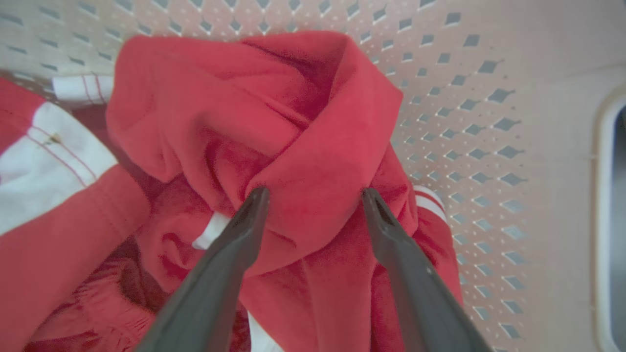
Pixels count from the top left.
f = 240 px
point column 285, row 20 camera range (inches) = 5.0
